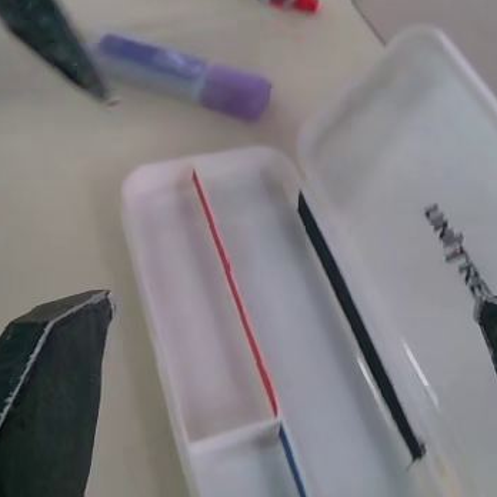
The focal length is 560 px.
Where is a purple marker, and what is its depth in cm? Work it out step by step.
Position in the image: (233, 92)
Edge pixels: (175, 95), (187, 54)
Span in the image = √((187 − 175)² + (95 − 54)²) = 43 px
Real span ≈ 2.5 cm
Depth = focal length × real span ÷ span in the image = 560 × 2.5 ÷ 43 = 32.6 cm
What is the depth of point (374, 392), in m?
0.23
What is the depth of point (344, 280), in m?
0.26
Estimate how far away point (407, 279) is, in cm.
23.9
